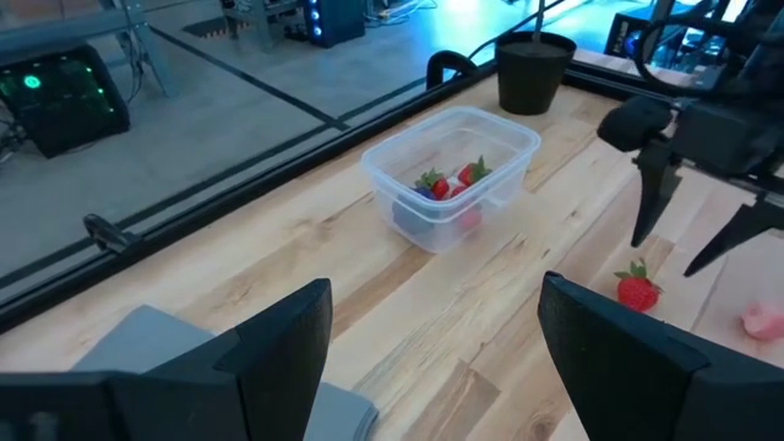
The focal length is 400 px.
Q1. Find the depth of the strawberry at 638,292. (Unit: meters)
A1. 0.344

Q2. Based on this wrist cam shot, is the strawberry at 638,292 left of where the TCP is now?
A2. no

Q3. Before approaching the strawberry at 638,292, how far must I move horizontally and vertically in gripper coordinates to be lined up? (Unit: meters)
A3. right by 0.202 and down by 0.118

